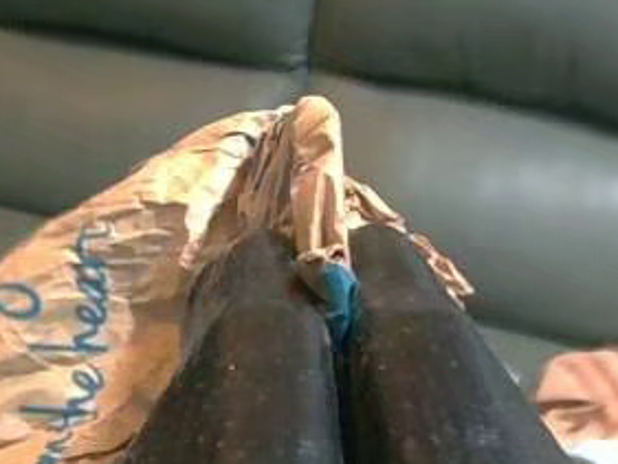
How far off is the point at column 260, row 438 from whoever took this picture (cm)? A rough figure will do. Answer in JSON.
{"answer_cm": 6}

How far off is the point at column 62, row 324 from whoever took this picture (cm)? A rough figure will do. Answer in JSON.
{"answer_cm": 12}

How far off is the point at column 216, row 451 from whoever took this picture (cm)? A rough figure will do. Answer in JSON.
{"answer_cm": 6}

